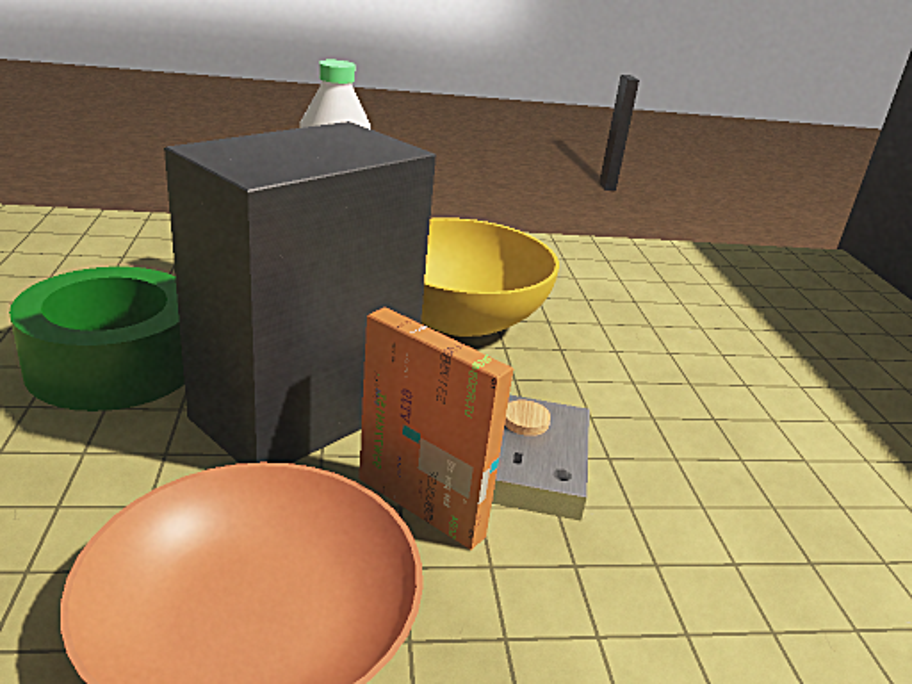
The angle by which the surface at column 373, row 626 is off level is 36 deg.
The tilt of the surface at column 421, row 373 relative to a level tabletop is 90 deg.
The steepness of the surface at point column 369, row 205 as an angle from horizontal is 90 deg.
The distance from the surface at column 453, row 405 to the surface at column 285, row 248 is 11.5 cm.
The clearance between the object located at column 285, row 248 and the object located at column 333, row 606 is 2.1 cm.
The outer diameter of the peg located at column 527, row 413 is 3.0 cm.
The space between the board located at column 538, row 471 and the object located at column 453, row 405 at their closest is 2.0 cm.
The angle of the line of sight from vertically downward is 60 deg.
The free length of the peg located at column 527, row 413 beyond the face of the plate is 0.6 cm.
